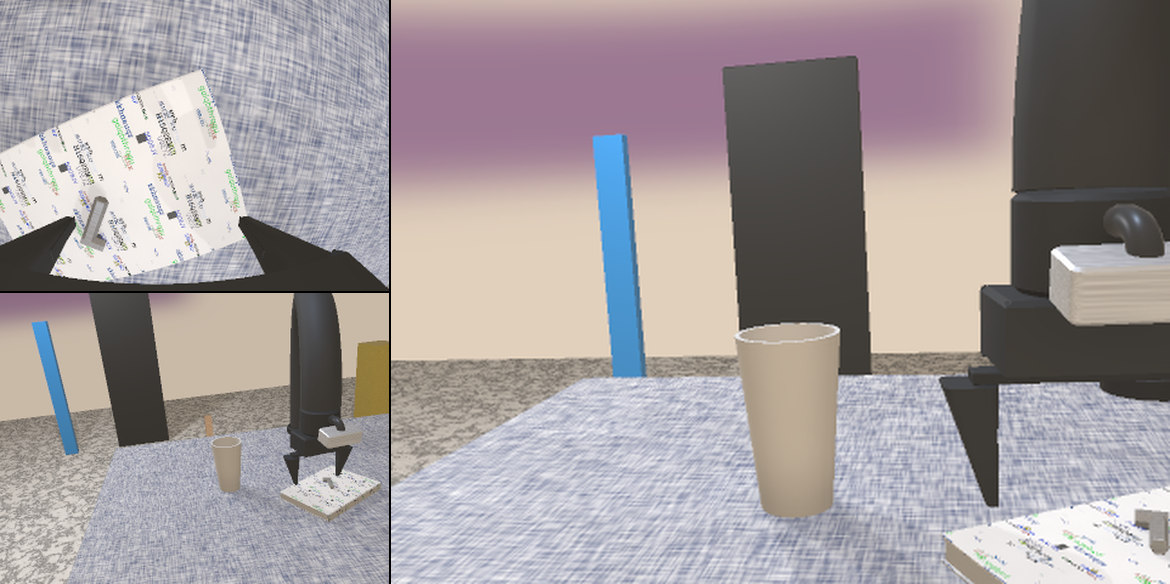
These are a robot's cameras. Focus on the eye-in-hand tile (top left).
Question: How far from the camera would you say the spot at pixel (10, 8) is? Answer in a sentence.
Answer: From the viewpoint of this photo, the spot at pixel (10, 8) is 10.5 cm away.

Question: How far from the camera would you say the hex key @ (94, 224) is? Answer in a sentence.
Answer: From the viewpoint of this photo, the hex key @ (94, 224) is 12.4 cm away.

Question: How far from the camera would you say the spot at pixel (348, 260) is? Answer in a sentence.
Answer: From the viewpoint of this photo, the spot at pixel (348, 260) is 4.0 cm away.

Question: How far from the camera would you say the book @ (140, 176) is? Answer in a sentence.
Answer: From the viewpoint of this photo, the book @ (140, 176) is 13.1 cm away.

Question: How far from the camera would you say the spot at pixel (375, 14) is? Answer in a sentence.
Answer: From the viewpoint of this photo, the spot at pixel (375, 14) is 16.1 cm away.

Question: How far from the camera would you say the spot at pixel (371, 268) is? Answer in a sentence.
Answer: From the viewpoint of this photo, the spot at pixel (371, 268) is 23.6 cm away.

